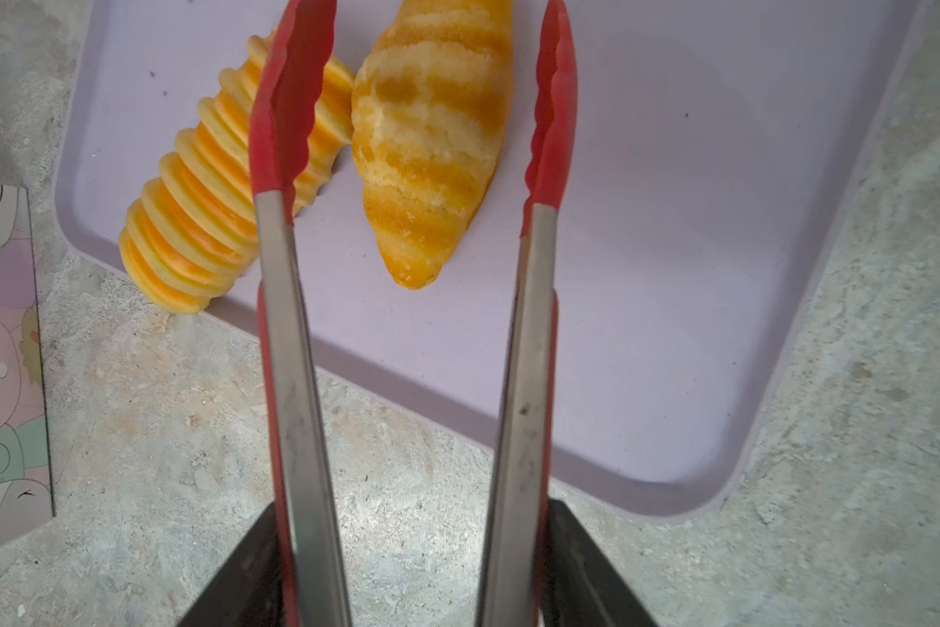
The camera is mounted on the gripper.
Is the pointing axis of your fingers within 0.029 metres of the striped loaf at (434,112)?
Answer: no
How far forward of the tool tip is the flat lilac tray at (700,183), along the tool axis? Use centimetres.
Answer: About 11.5 centimetres.
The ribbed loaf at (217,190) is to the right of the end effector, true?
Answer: no
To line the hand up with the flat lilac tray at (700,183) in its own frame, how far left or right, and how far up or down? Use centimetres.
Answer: Go 11.8 centimetres to the right and 3.4 centimetres up.
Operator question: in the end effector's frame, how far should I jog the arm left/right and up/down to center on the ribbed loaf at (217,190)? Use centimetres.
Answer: The sideways and vertical offset from the gripper's axis to the ribbed loaf at (217,190) is 8.5 centimetres to the left and 2.6 centimetres up.
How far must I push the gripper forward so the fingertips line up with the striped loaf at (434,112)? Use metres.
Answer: Around 0.113 metres forward.
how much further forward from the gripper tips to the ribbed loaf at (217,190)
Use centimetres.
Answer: 13.5 centimetres along the approach axis.
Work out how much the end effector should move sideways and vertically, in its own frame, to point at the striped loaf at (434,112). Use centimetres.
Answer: To center the striped loaf at (434,112) on the tool axis, the gripper moves 1.0 centimetres to the right and 6.0 centimetres up.
